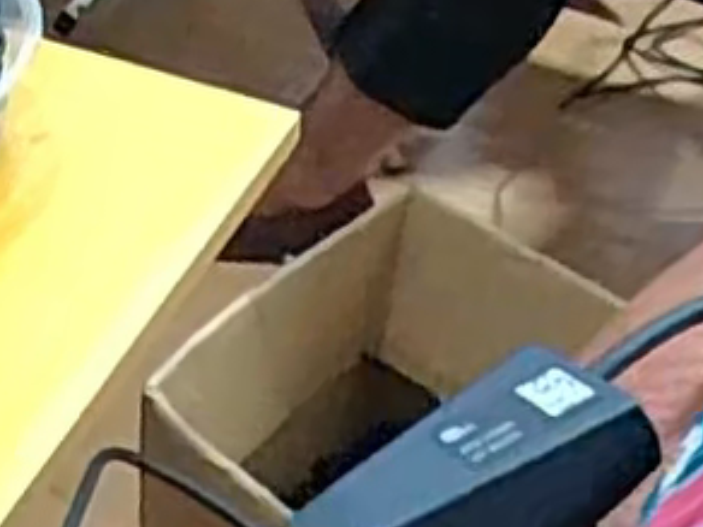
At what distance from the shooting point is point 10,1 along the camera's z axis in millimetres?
565

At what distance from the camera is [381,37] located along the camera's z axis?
123.0 centimetres

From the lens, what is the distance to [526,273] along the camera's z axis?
0.980 metres

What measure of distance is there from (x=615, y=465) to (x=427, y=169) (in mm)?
1122

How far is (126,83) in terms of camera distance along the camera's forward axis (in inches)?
23.89

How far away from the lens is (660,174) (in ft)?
4.716

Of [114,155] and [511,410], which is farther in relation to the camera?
[114,155]

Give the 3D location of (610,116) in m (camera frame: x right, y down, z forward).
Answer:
(0.246, -0.142, 1.479)

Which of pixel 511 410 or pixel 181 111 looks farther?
pixel 181 111

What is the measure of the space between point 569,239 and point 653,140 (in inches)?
6.57

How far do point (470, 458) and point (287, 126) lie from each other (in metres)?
0.339

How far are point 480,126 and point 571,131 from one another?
0.097 m

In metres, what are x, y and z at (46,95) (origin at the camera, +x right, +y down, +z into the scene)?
(-0.124, -0.069, 0.600)

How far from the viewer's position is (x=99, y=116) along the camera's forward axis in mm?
591

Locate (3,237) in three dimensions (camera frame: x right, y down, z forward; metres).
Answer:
(-0.128, -0.010, 0.542)

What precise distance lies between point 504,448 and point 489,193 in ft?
3.758

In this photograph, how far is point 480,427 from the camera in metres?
0.281

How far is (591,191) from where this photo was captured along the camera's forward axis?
1.409 m

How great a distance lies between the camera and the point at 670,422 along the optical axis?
1.069ft
